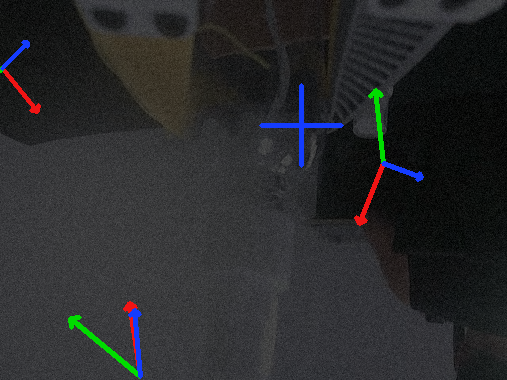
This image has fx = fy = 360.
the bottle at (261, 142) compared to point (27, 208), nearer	bottle at (261, 142)
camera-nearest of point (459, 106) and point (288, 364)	point (459, 106)
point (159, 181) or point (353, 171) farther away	point (353, 171)
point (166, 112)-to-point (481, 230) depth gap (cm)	48.3
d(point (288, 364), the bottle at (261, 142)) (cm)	166.0
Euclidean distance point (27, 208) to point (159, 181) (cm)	37.1
